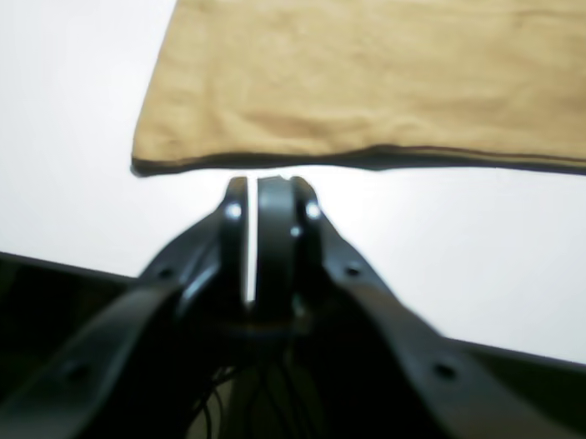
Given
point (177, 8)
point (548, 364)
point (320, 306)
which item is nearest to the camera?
point (320, 306)

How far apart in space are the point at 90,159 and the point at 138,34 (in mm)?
80

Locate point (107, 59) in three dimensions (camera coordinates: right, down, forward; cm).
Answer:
(-9.4, -8.1, 22.4)

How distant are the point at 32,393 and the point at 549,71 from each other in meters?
0.25

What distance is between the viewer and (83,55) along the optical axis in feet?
0.74

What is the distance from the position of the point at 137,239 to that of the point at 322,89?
109 millimetres

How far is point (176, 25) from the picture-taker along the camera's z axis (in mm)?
232

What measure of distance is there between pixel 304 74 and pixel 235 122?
4.4 centimetres

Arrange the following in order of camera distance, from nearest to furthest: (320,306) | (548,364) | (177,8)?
(320,306)
(548,364)
(177,8)

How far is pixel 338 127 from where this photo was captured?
0.668 feet

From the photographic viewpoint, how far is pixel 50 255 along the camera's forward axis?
6.84 inches

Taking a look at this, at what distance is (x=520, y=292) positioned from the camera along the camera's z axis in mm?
176

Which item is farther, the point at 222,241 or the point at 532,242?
the point at 532,242

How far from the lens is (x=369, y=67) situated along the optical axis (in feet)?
0.73

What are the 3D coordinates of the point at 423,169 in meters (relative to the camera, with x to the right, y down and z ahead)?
(0.056, -0.021, 0.200)

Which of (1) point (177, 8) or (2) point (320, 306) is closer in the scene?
(2) point (320, 306)

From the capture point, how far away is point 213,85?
8.38 inches

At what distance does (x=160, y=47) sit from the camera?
0.749ft

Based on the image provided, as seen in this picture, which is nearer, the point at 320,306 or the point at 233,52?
the point at 320,306

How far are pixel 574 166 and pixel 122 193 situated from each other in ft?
0.64

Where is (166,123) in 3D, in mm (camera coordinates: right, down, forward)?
(-57, -43, 200)

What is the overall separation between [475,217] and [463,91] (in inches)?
2.61

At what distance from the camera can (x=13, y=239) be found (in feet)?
0.58
